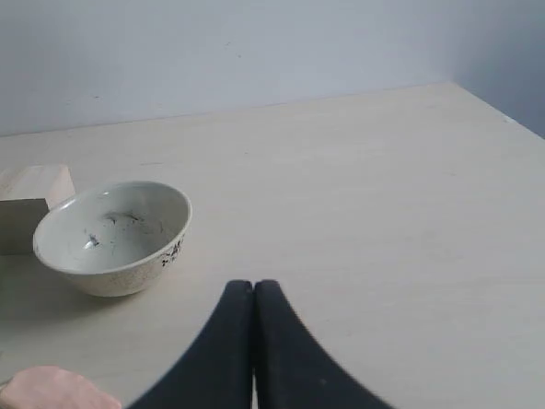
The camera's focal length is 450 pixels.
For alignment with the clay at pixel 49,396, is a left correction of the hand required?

yes

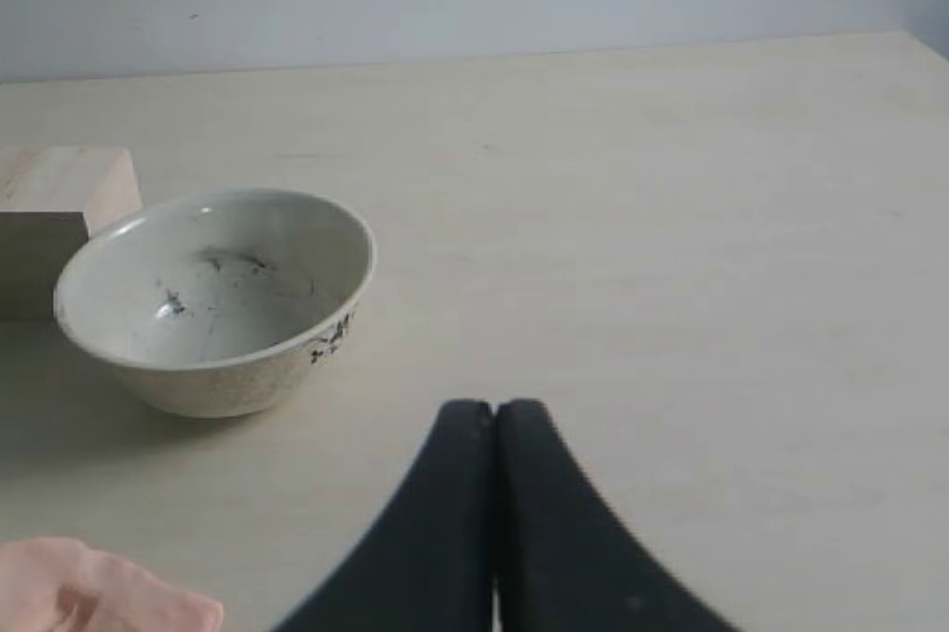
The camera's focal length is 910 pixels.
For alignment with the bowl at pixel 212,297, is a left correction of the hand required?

yes

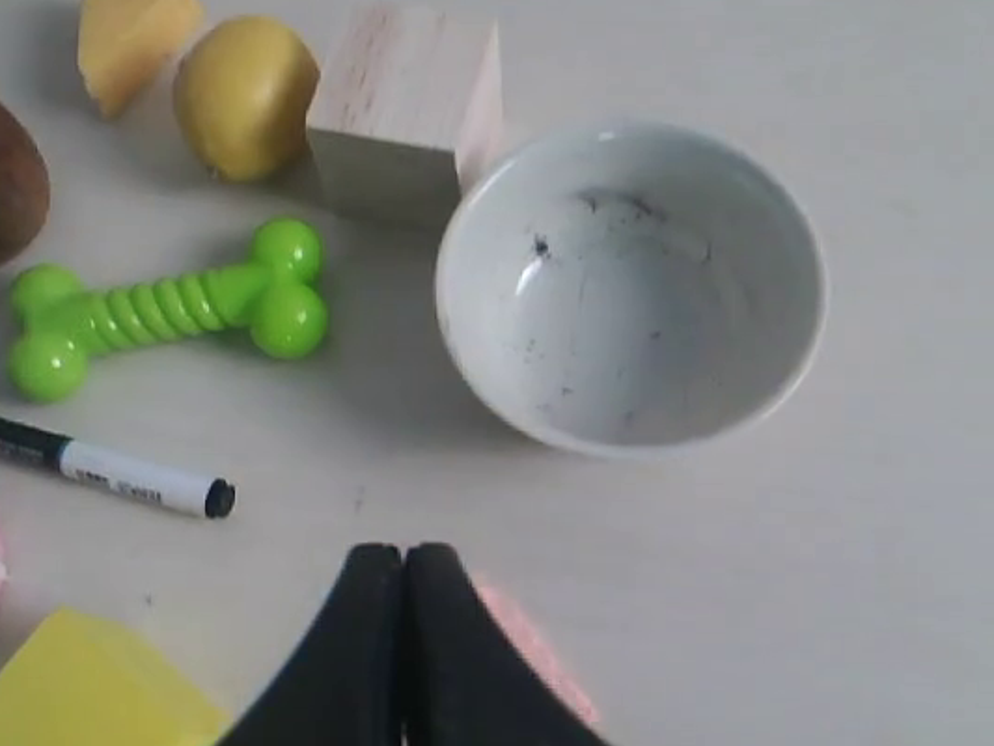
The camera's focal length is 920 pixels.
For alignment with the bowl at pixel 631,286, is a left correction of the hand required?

no

